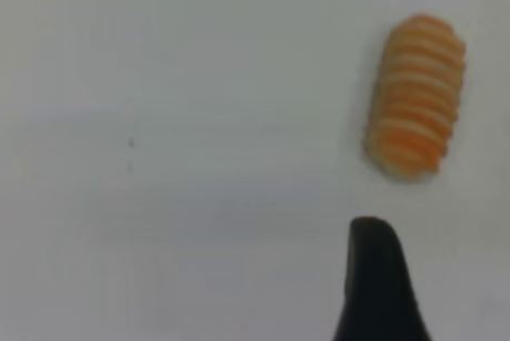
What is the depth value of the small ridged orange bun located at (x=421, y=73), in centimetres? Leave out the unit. 50.6
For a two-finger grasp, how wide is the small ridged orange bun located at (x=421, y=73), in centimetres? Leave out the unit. 6.2
